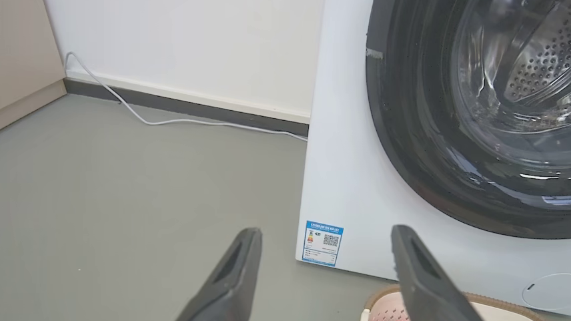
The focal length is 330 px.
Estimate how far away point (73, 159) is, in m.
0.835
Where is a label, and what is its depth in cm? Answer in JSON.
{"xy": [321, 243], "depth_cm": 60.2}
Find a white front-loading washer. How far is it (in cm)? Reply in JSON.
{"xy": [535, 106], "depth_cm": 41.8}
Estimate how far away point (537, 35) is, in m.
0.375
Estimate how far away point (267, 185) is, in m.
0.854
